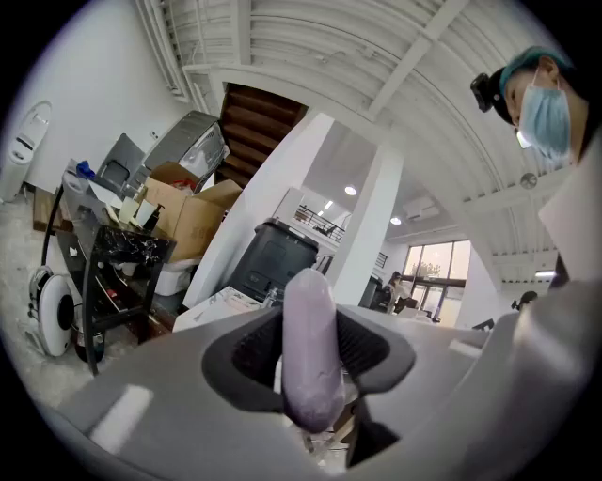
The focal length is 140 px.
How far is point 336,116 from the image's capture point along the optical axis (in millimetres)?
1191

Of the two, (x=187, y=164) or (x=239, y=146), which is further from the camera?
(x=239, y=146)

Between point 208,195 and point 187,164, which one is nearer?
point 208,195

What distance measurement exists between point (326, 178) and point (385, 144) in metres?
4.455

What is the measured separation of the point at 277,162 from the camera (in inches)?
41.78

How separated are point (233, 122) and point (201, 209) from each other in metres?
1.841

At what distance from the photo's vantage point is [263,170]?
103.3 cm

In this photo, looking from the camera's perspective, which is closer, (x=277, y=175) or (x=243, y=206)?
(x=243, y=206)

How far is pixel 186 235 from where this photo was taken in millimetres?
765

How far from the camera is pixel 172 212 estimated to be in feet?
2.135

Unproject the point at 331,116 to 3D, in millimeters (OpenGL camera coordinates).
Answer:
(303, 1294, -1201)

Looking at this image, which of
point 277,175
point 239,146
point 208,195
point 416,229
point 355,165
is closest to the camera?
point 208,195

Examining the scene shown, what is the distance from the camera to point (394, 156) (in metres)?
1.037

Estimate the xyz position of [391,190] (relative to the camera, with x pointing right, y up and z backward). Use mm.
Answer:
(690, 376, -964)

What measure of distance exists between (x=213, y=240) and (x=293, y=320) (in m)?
1.018

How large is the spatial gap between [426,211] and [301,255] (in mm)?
5501

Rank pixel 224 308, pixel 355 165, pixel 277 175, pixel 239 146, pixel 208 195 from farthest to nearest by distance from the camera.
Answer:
pixel 355 165
pixel 239 146
pixel 277 175
pixel 208 195
pixel 224 308

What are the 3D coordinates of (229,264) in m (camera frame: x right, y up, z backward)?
(-0.683, -0.242, -1.216)

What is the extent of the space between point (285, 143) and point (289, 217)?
113.6 cm

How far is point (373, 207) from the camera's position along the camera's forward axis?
0.909 meters

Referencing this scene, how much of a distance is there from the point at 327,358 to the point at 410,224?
6.766 m

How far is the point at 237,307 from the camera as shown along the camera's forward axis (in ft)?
1.970

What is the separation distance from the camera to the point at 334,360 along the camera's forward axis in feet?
0.271
